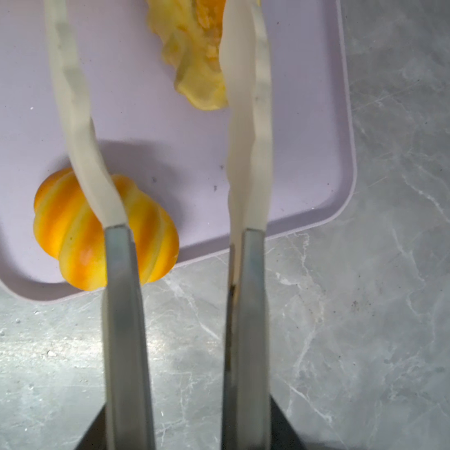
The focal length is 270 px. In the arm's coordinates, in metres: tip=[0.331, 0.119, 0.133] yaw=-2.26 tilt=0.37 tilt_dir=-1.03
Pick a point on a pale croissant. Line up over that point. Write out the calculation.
Pale croissant: at (196, 63)
Going straight down, the gripper lands at: (165, 286)
Error right in the image ≈ 0.015 m
Error up in the image ≈ 0.130 m
Image right, in the arm's axes = (cos(yaw), sin(yaw)) = (cos(-2.26), sin(-2.26)) = (-0.636, -0.772)
Image up, in the arm's axes = (-sin(yaw), cos(yaw)) = (0.772, -0.636)
Move = error right · image right + error up · image up = 0.015 · (-0.636, -0.772) + 0.130 · (0.772, -0.636) = (0.091, -0.094) m
New position = tip + move = (0.331, 0.119) + (0.091, -0.094) = (0.422, 0.025) m
Length of the move = √(0.091² + (-0.094)²) = 0.131 m
Lined up already (within 0.02 m)? 0.131 ≥ 0.02, so no
